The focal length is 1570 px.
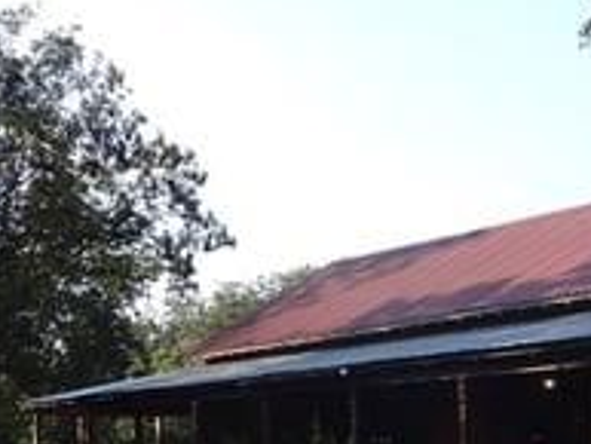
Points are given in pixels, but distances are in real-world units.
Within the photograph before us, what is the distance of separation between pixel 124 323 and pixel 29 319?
3241 mm

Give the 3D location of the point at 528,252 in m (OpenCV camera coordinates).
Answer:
(4.66, 0.63, 31.90)

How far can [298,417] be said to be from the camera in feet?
115

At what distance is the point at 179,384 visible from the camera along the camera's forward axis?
102ft

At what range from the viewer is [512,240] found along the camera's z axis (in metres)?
33.7

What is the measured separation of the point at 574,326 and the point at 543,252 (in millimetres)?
7525

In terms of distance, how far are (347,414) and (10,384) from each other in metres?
14.9

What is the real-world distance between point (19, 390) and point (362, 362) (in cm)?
2066

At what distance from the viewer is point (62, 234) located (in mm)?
39960

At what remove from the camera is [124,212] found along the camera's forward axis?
41.6 metres

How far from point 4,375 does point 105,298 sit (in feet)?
12.3

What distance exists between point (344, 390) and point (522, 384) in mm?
3318

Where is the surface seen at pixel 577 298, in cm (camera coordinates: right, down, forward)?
(476, 131, 2690)

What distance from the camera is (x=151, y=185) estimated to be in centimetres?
4211

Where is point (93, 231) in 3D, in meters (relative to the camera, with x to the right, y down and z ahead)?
(-5.24, 0.24, 40.48)

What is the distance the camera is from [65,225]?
39.9 m

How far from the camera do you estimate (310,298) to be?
3812cm

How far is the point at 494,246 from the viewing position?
34.0 meters
